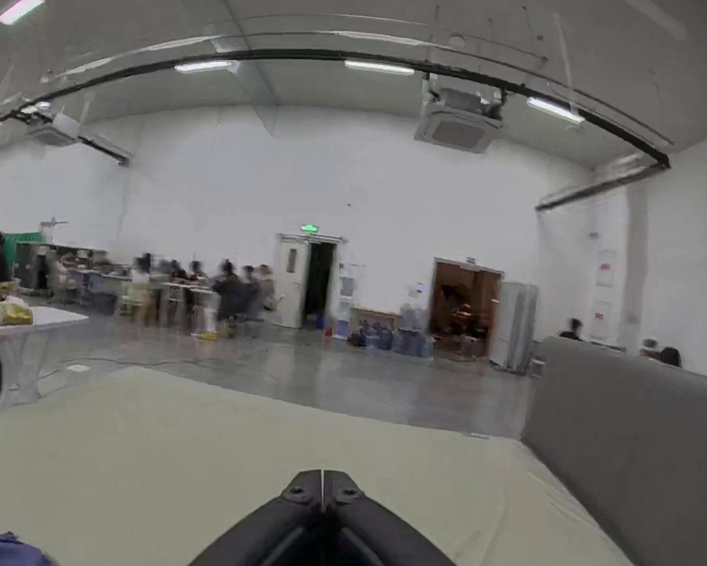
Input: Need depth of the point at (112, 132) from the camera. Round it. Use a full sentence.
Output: The estimated depth of the point at (112, 132) from the camera is 20ft.
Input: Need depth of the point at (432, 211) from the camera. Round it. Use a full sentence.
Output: The estimated depth of the point at (432, 211) from the camera is 20ft.
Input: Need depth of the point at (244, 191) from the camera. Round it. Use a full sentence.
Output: The estimated depth of the point at (244, 191) from the camera is 20ft.
